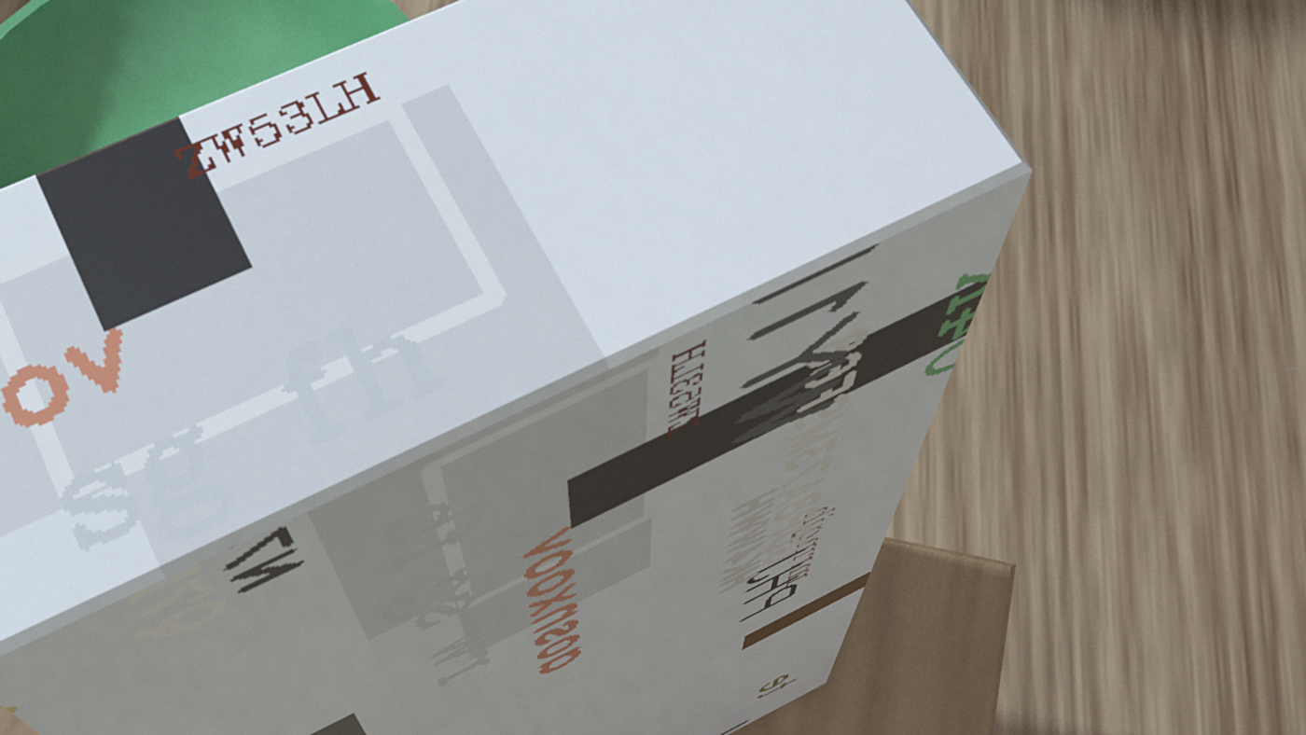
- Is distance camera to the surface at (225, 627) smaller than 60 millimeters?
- no
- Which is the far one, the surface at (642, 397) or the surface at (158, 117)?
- the surface at (158, 117)
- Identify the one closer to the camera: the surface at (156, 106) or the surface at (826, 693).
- the surface at (826, 693)
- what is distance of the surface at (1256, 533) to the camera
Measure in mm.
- 409 millimeters
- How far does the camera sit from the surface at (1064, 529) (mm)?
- 409 millimeters
